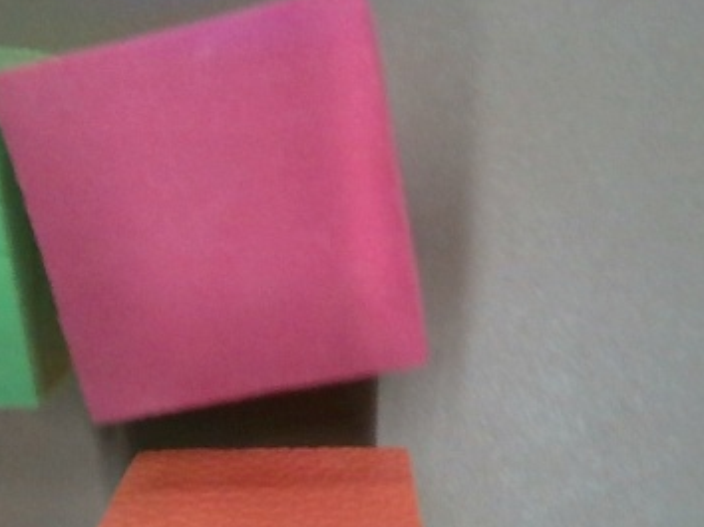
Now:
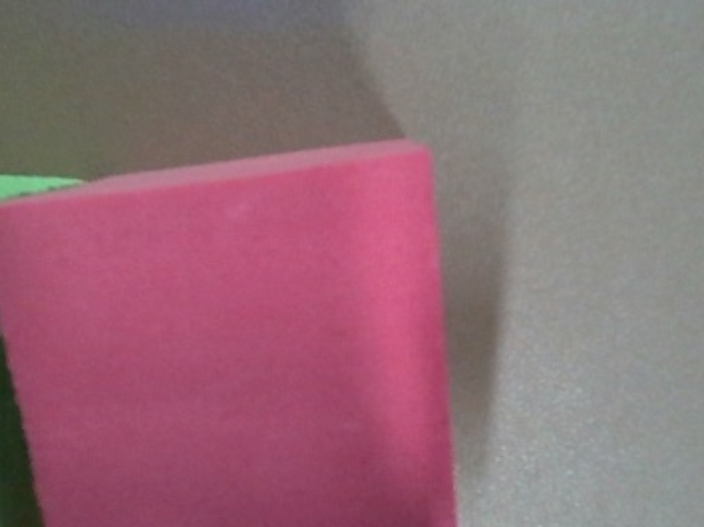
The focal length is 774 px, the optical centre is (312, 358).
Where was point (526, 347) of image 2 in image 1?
[508, 202]
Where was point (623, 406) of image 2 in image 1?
[601, 256]
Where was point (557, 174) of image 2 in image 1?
[531, 34]
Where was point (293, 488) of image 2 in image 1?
[283, 287]
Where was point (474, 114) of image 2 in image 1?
out of view
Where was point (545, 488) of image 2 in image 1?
[532, 338]
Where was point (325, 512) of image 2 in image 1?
[312, 309]
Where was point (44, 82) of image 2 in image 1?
out of view
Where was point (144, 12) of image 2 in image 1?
out of view
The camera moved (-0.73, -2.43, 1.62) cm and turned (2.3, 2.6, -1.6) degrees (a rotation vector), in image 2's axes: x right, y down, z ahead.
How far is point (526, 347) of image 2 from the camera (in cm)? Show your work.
Same point in image 1: (508, 202)
Lens distortion: small
With the camera's turn undone = (508, 202) rotated by (-2.3, -2.6, 1.6) degrees = (474, 240)
Parallax in y = 240 - 347 = -107 px
Pixels from centre = 240 - 358 = -118 px
Depth = (focal length * move down - pixels from centre * move ahead) / parallax = (774 * (-2.43) - (-118) * 1.62) / (-107) = (-1880.82 - (-191.16)) / (-107) = -1689.66 / (-107) = 15.8 cm
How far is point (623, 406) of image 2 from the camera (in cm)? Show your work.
Same point in image 1: (601, 256)
Lens distortion: small
With the camera's turn undone = (601, 256) rotated by (-2.3, -2.6, 1.6) degrees = (563, 296)
Parallax in y = 296 - 406 = -110 px
Pixels from centre = 296 - 358 = -62 px
Depth = (focal length * move down - pixels from centre * move ahead) / parallax = (774 * (-2.43) - (-62) * 1.62) / (-110) = (-1880.82 - (-100.44)) / (-110) = -1780.38 / (-110) = 16.2 cm
